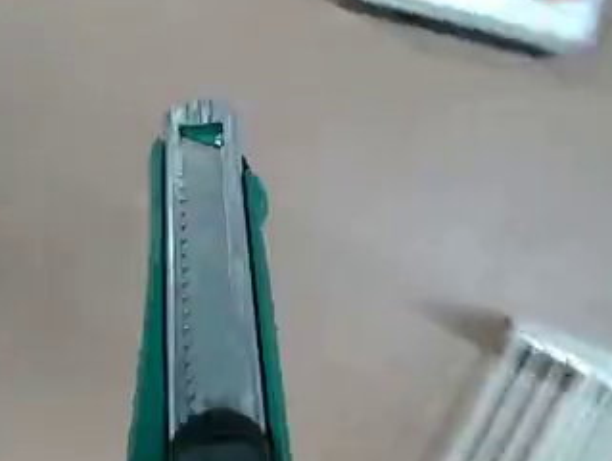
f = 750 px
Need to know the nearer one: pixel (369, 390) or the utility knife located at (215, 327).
the utility knife located at (215, 327)
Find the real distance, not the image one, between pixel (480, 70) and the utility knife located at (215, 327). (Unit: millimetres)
487 millimetres
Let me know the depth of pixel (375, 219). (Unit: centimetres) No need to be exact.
59 centimetres
